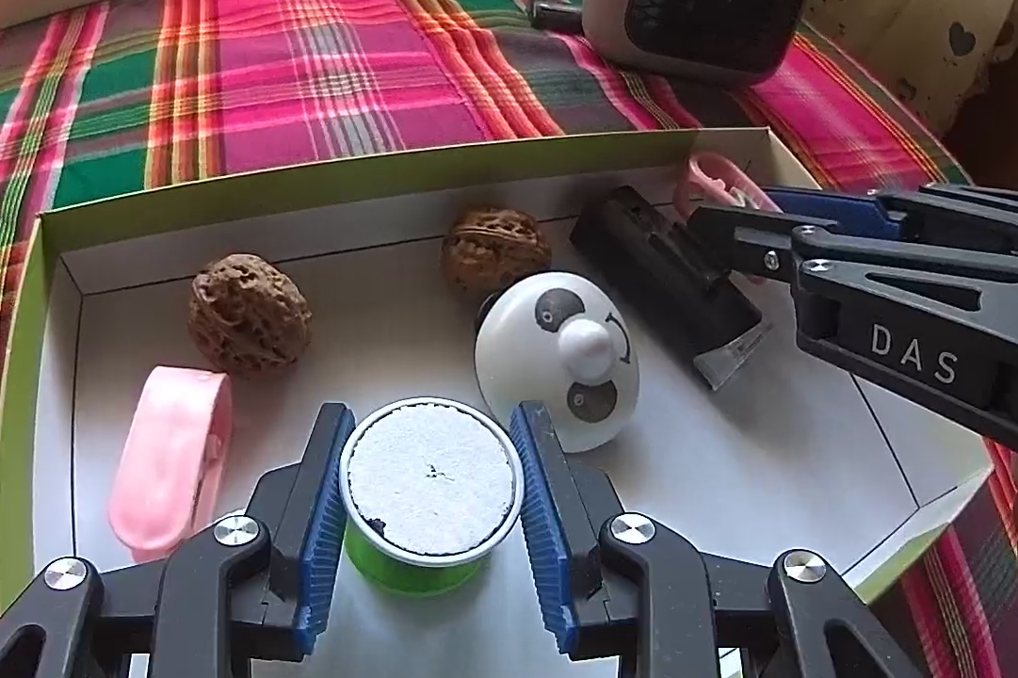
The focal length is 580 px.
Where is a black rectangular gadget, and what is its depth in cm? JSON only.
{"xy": [667, 282], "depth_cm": 15.2}
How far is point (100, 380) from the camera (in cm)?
13.6
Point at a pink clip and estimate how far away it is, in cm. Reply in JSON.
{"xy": [169, 454], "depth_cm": 10.4}
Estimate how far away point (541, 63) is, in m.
0.258
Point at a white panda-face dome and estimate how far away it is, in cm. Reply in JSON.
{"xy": [557, 360], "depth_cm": 13.2}
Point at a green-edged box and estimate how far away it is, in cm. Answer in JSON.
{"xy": [335, 182], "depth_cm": 15.1}
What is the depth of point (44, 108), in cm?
21.1
